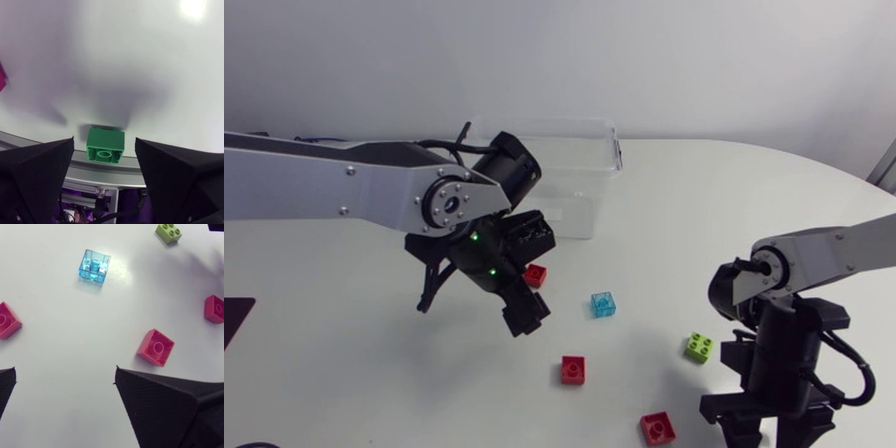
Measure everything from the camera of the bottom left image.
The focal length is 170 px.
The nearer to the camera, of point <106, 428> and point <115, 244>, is point <106, 428>.
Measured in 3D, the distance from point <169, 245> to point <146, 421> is 26.1 cm.
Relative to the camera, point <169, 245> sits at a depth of 23.9 cm.
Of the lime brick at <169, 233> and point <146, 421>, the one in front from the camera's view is point <146, 421>.
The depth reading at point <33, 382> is 17.4 cm.
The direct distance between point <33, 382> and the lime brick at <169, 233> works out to 28.7 cm.
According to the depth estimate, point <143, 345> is 19.1 cm from the camera.
